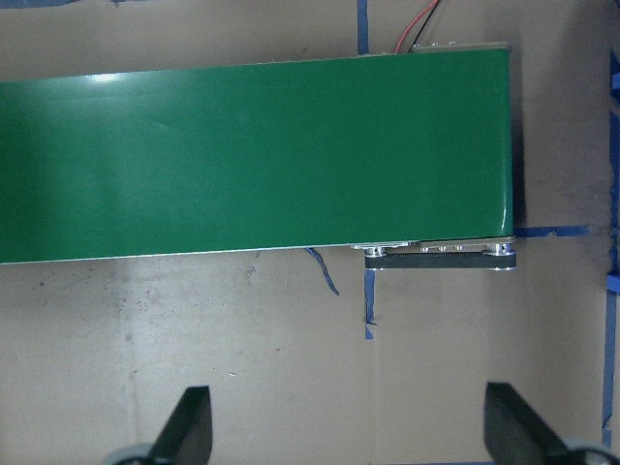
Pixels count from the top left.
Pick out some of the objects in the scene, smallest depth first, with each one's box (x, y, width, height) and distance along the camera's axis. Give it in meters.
1. green conveyor belt: [0, 47, 512, 216], 0.365 m
2. blue tape strip: [357, 0, 12, 55], 0.425 m
3. blue tape strip: [514, 226, 77, 12], 0.439 m
4. blue tape strip: [364, 269, 12, 71], 0.448 m

